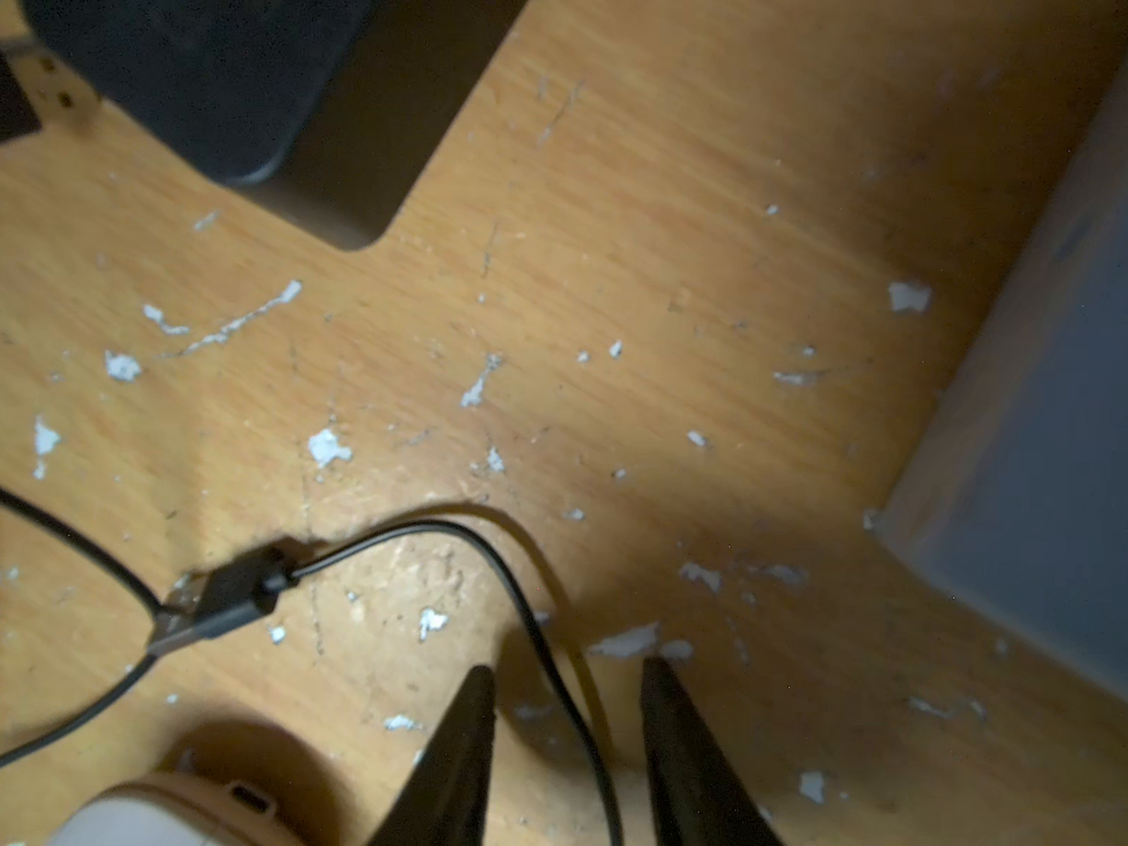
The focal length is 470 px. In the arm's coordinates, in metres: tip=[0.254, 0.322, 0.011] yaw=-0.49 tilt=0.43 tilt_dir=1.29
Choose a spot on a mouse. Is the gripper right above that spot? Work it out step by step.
Mouse: pixel (163, 813)
Going straight down, the gripper lands at: (581, 681)
Gap right in the image ≈ -0.081 m
Gap up in the image ≈ -0.020 m
Image right, in the arm's axes = (cos(yaw), sin(yaw)) = (cos(-0.49), sin(-0.49)) = (0.882, -0.471)
Image up, in the arm's axes = (-sin(yaw), cos(yaw)) = (0.471, 0.882)
Move = gap right * image right + gap up * image up = -0.081 * (0.882, -0.471) + (-0.020) * (0.471, 0.882) = (-0.081, 0.021) m
Target = tip + move = (0.254, 0.322) + (-0.081, 0.021) = (0.173, 0.343) m
Distance to move = sqrt((-0.081)^2 + 0.021^2) = 0.084 m
Lined up (within 0.02 m)? 0.084 >= 0.02, so no
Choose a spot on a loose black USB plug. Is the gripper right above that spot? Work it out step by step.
Loose black USB plug: pixel (221, 593)
Going straight down, the gripper lands at: (581, 681)
Gap right in the image ≈ -0.076 m
Gap up in the image ≈ 0.016 m
Image right, in the arm's axes = (cos(yaw), sin(yaw)) = (cos(-0.49), sin(-0.49)) = (0.882, -0.471)
Image up, in the arm's axes = (-sin(yaw), cos(yaw)) = (0.471, 0.882)
Move = gap right * image right + gap up * image up = -0.076 * (0.882, -0.471) + 0.016 * (0.471, 0.882) = (-0.059, 0.050) m
Target = tip + move = (0.254, 0.322) + (-0.059, 0.050) = (0.195, 0.372) m
Distance to move = sqrt((-0.059)^2 + 0.050^2) = 0.077 m
Lined up (within 0.02 m)? 0.077 >= 0.02, so no
